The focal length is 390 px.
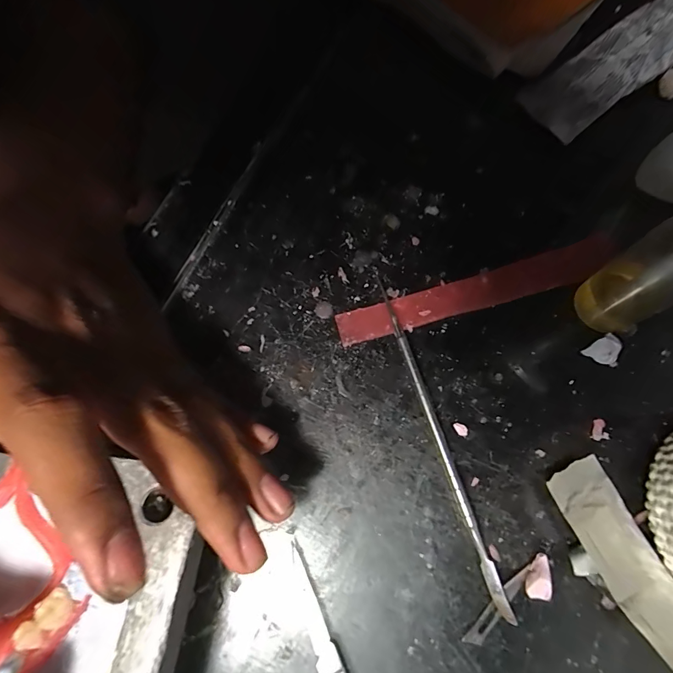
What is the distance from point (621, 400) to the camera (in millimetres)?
175

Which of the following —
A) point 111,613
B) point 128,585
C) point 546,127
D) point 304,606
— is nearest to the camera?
point 128,585

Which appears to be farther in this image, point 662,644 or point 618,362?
point 618,362

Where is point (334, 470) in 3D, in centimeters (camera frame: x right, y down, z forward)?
(0.0, 6.0, 17.8)

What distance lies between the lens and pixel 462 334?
0.189 metres

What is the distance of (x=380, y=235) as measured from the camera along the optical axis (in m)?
0.206

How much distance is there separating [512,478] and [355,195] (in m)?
0.161

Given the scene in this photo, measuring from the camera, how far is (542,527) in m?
0.165

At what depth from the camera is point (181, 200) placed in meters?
0.226

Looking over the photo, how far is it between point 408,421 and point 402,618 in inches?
3.14

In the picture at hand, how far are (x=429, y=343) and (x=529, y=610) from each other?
0.390ft

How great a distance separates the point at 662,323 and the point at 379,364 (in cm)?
13.9

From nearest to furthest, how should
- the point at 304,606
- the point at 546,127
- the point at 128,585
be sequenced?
the point at 128,585, the point at 304,606, the point at 546,127

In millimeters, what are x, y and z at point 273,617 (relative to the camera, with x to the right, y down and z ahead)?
(-25, 116, 165)

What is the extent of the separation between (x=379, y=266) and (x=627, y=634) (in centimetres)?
19.0

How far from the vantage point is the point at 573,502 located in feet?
0.519

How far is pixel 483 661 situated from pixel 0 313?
21.5 centimetres

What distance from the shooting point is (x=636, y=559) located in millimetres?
151

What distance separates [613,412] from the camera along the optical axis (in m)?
0.174

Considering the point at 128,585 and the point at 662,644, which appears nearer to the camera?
the point at 128,585

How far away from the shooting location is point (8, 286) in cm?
14.2

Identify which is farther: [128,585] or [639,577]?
[639,577]

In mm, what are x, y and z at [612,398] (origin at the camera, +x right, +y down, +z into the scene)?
(131, 29, 176)
